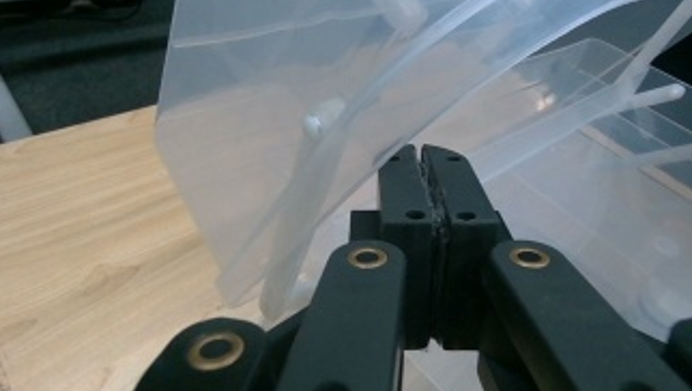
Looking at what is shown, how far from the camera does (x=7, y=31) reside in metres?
1.738

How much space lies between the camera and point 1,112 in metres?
1.386

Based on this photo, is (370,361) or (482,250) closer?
(370,361)

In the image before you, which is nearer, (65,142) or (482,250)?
(482,250)

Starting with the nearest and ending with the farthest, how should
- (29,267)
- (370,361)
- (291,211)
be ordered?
(370,361) → (291,211) → (29,267)

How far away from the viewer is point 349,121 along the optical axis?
0.344 feet

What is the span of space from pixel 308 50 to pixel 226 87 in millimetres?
58

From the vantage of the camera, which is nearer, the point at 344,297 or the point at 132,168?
the point at 344,297

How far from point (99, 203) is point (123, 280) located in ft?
0.269

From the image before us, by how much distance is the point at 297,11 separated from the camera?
134 mm

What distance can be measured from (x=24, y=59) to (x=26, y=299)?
5.434 ft

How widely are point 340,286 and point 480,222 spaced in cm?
3.0

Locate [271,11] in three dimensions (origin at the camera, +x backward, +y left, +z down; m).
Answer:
(-0.147, 0.023, -0.057)

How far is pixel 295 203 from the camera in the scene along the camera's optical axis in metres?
0.135

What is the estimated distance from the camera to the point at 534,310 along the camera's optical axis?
2.50 inches

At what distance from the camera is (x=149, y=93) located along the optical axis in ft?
5.278

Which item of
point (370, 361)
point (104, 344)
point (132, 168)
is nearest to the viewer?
point (370, 361)

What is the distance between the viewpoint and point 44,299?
32.1cm

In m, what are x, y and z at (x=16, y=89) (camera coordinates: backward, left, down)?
(-1.515, 1.011, -0.328)

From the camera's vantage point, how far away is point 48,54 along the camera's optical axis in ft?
5.507

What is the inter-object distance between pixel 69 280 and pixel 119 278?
1.20 inches

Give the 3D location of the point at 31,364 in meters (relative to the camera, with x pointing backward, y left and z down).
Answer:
(-0.291, 0.186, 0.100)

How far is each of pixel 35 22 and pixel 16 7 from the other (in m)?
0.071
